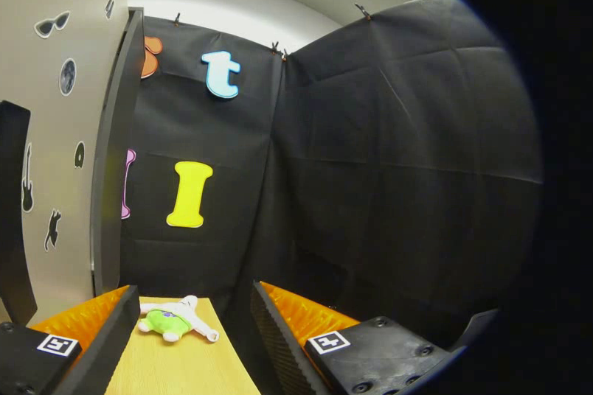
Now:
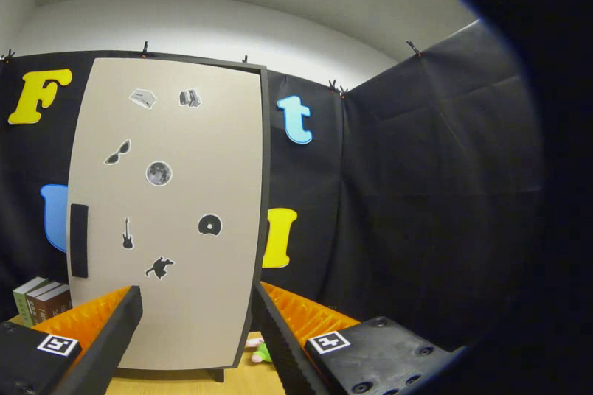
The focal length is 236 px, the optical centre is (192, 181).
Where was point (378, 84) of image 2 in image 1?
[320, 45]
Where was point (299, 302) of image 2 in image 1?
on the gripper
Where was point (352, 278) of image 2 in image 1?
[279, 252]
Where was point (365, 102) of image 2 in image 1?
[305, 62]
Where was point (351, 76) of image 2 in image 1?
[301, 41]
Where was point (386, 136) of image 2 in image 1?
[326, 97]
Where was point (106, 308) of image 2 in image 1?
on the gripper
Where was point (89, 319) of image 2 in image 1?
on the gripper
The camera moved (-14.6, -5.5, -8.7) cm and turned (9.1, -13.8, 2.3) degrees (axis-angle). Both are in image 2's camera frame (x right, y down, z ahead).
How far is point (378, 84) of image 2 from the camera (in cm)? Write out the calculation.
Same point in image 1: (320, 45)
Lens distortion: too large to triangulate
Depth by eye ≈ 70.3 cm
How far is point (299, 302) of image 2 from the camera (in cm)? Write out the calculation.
Same point in image 1: it moves with the camera, so can't triangulate
Depth by eye ≈ 10.3 cm
